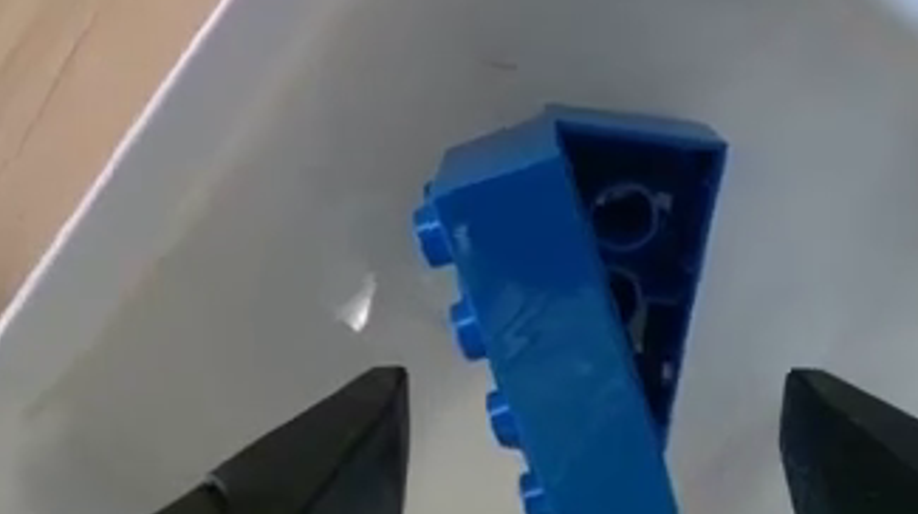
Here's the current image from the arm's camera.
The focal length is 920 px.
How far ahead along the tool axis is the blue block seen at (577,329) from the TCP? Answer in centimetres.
2.9 cm
